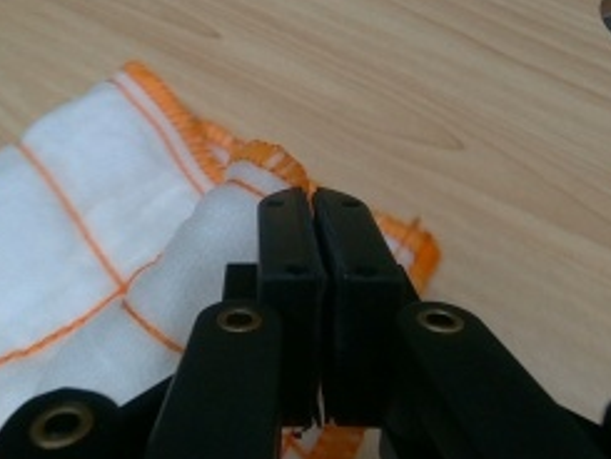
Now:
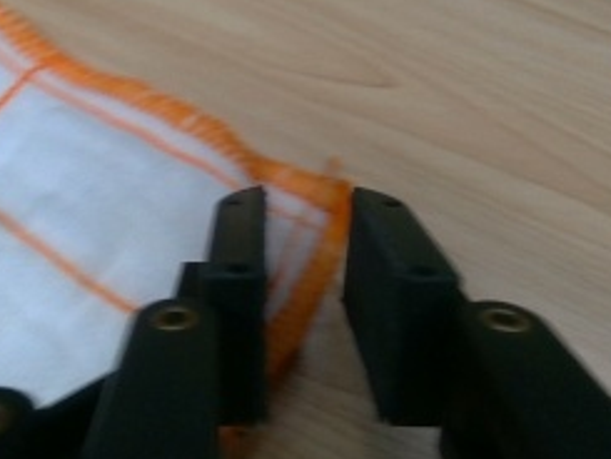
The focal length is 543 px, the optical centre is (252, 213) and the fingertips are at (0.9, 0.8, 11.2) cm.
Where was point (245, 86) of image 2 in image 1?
[341, 141]
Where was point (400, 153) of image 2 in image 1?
[468, 204]
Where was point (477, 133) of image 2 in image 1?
[534, 191]
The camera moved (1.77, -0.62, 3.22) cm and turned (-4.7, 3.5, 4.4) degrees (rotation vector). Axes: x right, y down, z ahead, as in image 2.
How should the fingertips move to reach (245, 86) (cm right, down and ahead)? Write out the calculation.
Match in image 1: (341, 141)
Lens distortion: small
With the camera's turn undone = (341, 141) rotated by (4.7, -3.5, -4.4) degrees = (301, 90)
Parallax in x = 301 − 245 = 56 px
Pixels from centre = 301 − 252 = 49 px
Depth = (focal length × move right − pixels from centre × move ahead) ÷ parallax = (543 × 1.77 − 49 × 3.22) ÷ 56 = (961.11 − 157.78) ÷ 56 = 803.33 ÷ 56 = 14.3 cm
Right of the camera = (x − centre x) × depth ÷ focal length = (245 − 252) × 14.3 ÷ 543 = -0.2 cm
Down from the camera = (y − centre y) × depth ÷ focal length = (86 − 213) × 14.3 ÷ 543 = -3.3 cm
From the fingertips = (right, down, depth) − fingertips = (-0.2, -3.3, 14.3) − (0.9, 0.8, 11.2) = (-1.1, -4.1, 3.1) cm
Between the fingers? no
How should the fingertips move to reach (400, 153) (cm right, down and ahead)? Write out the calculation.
Match in image 1: (468, 204)
Lens distortion: small
With the camera's turn undone = (468, 204) rotated by (4.7, -3.5, -4.4) degrees = (429, 145)
Parallax in x = 429 − 400 = 29 px
Pixels from centre = 429 − 252 = 177 px
Depth = (focal length × move right − pixels from centre × move ahead) ÷ parallax = (543 × 1.77 − 177 × 3.22) ÷ 29 = (961.11 − 569.94) ÷ 29 = 391.17 ÷ 29 = 13.5 cm
Right of the camera = (x − centre x) × depth ÷ focal length = (400 − 252) × 13.5 ÷ 543 = 3.7 cm
Down from the camera = (y − centre y) × depth ÷ focal length = (153 − 213) × 13.5 ÷ 543 = -1.5 cm
From the fingertips = (right, down, depth) − fingertips = (3.7, -1.5, 13.5) − (0.9, 0.8, 11.2) = (2.8, -2.3, 2.3) cm
Between the fingers? no
